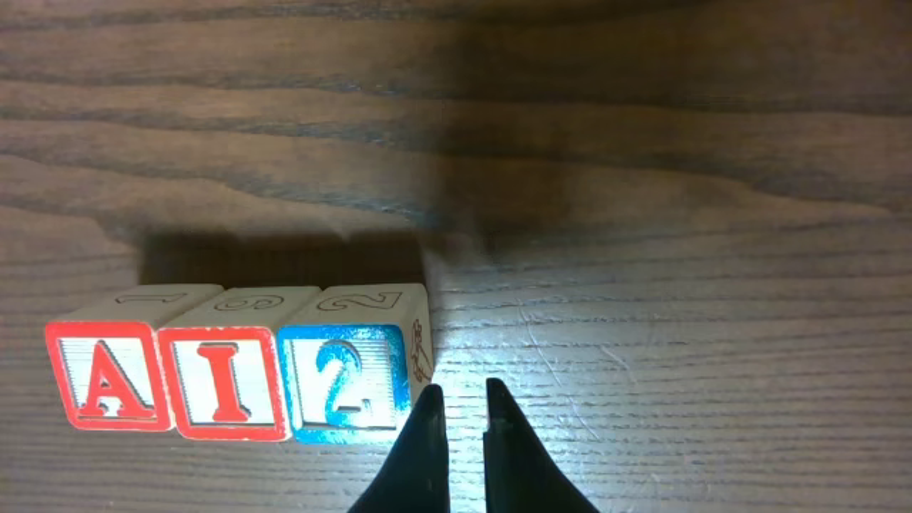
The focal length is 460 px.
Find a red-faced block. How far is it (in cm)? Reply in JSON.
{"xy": [217, 342], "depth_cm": 10.4}
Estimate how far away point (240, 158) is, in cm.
12.6
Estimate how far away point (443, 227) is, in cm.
12.3
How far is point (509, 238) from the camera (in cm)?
12.2
